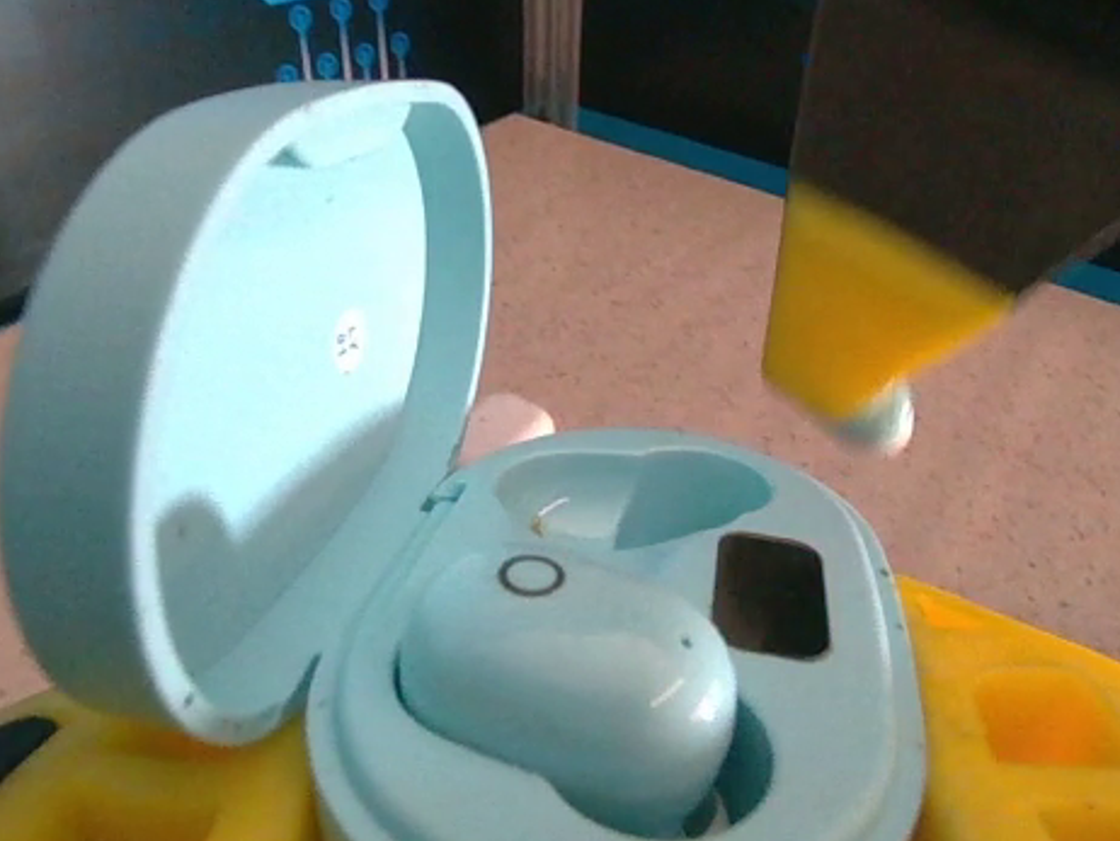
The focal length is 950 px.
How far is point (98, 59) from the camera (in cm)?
56.6
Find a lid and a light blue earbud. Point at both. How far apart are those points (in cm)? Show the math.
Lid: pixel (241, 393), depth ≈ 6.6 cm
Light blue earbud: pixel (553, 662), depth ≈ 5.3 cm
Offset across the image ≈ 2.6 cm
Depth offset = 6.6 - 5.3 = 1.3 cm
Straight-line distance = √(offset across the image² + depth offset²) = √(2.6² + 1.3²) = 2.9 cm
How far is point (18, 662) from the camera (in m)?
0.357
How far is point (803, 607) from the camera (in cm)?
6.6
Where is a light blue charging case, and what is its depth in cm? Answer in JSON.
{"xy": [236, 502], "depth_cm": 6.6}
